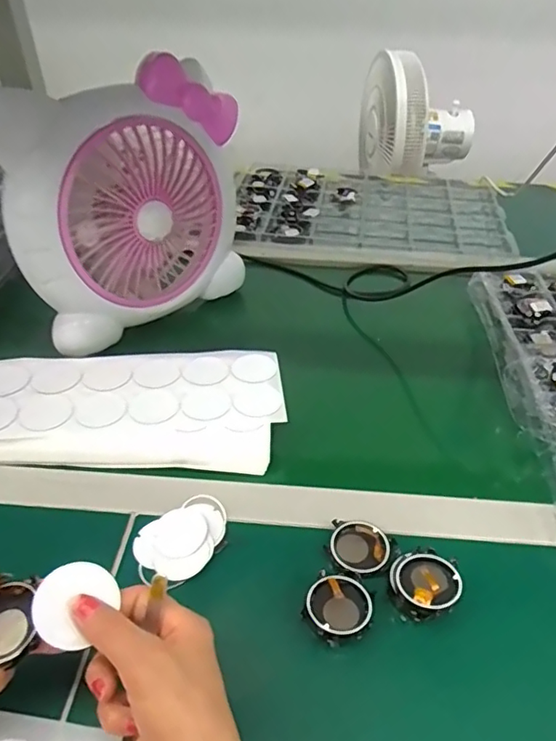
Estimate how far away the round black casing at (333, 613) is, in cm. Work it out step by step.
Endpoints: (336, 574), (336, 644)
True size ≈ 4.8 cm
Size in pixels = 644 - 574 = 70 px
Focal length ≈ 540 px
Depth = focal length × true size / size in pixels = 540 × 4.8 / 70 = 37.0 cm
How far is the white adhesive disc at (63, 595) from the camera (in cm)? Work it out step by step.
Endpoints: (76, 561), (76, 651)
True size ≈ 4.8 cm
Size in pixels = 651 - 561 = 90 px
Depth = focal length × true size / size in pixels = 540 × 4.8 / 90 = 28.8 cm
